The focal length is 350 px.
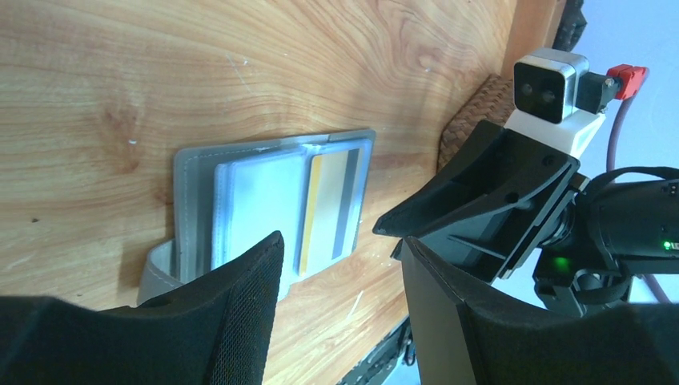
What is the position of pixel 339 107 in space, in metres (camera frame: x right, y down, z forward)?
(-0.004, -0.057, 0.225)

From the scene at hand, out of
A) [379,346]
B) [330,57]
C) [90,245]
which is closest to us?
[90,245]

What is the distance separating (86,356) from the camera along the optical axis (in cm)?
3.9

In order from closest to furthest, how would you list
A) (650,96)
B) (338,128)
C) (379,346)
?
(338,128), (379,346), (650,96)

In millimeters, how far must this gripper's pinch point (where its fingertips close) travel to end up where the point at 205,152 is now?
72

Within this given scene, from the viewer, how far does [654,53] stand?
0.656 m

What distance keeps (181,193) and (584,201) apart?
0.291 meters

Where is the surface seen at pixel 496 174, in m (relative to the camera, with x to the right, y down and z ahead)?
(0.112, -0.016, 0.256)

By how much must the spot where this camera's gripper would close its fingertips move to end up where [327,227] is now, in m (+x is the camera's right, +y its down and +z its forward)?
(-0.012, 0.004, 0.103)

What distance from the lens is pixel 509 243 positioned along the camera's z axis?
0.233 metres

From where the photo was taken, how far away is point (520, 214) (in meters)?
0.230

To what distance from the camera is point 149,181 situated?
0.137 m

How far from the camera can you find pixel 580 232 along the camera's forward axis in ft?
0.955

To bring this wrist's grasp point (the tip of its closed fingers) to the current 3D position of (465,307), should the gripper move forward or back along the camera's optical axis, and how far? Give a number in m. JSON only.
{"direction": "back", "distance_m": 0.076}

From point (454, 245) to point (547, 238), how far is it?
10.0 cm

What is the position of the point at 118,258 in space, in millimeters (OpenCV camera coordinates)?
(-91, 25, 137)

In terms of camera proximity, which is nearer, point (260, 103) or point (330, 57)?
point (260, 103)

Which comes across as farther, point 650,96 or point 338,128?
point 650,96

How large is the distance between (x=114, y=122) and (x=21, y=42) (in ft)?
0.103

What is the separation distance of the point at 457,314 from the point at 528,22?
1.826ft

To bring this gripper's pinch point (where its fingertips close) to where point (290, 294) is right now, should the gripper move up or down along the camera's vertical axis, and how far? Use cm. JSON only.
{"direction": "down", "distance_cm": 5.3}

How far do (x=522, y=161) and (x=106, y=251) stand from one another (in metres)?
0.246

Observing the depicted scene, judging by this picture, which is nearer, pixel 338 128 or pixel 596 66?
pixel 338 128

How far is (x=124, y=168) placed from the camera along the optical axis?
0.127m

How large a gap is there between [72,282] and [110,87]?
7.2 centimetres

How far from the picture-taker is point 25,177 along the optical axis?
0.342 ft

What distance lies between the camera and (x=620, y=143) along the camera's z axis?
2.305 feet
